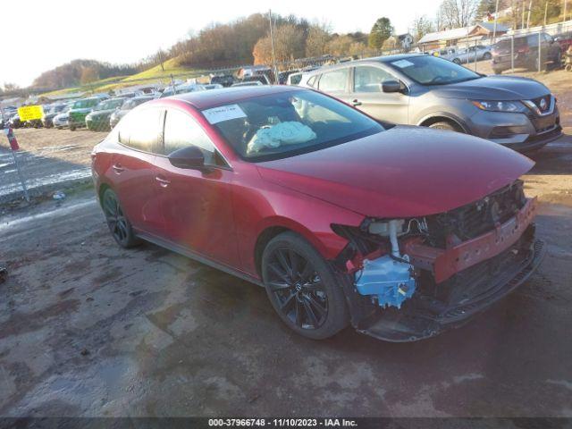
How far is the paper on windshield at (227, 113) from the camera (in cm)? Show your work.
Opposite edges: (205, 117), (243, 110)
True span ~ 31.9 cm
Span in the image = sqrt((243 - 205)**2 + (117 - 110)**2) = 39 px
Focal length ~ 450 px
Distance from the camera = focal length * true span / span in the image = 450 * 31.9 / 39 = 368.1 cm
